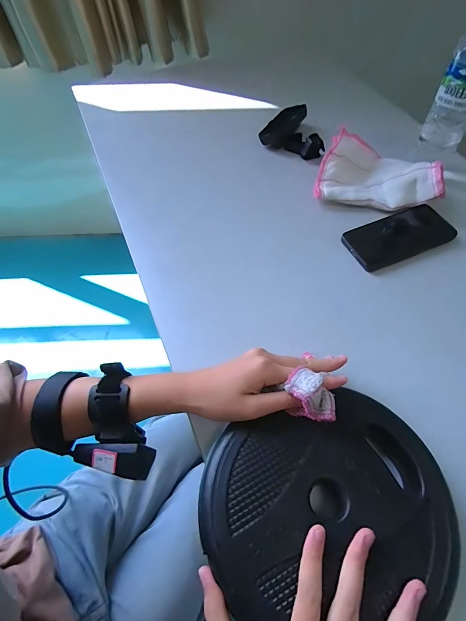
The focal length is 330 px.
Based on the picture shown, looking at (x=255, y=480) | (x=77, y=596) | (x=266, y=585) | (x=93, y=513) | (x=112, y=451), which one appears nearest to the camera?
(x=266, y=585)

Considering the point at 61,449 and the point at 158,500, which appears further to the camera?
the point at 158,500

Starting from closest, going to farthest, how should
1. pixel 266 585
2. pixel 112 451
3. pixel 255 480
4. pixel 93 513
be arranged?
pixel 266 585, pixel 255 480, pixel 112 451, pixel 93 513

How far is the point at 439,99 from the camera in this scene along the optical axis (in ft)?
1.556

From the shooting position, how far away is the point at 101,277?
4.721 feet

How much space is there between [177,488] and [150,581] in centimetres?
13.2

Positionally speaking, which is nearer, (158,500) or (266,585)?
(266,585)

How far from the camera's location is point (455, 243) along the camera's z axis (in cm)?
46.3

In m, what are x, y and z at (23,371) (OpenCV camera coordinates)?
(-0.206, 0.061, 0.333)

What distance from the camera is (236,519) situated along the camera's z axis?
251mm

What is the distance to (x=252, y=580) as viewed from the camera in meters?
0.228

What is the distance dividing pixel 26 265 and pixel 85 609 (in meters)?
1.381

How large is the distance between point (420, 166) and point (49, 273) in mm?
1416

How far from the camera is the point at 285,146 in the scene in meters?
0.604

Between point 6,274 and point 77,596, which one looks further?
point 6,274

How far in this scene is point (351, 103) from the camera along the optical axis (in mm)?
1295

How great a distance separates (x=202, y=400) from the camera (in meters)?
0.287

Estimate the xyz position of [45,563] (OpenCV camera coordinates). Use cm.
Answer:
(-22.5, 30.7, 39.1)

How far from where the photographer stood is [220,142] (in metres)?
0.640

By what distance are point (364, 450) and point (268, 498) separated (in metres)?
0.091

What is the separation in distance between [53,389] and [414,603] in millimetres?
326

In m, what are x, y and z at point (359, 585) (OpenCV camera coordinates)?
(0.086, 0.188, 0.213)

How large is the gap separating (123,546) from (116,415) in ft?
1.068
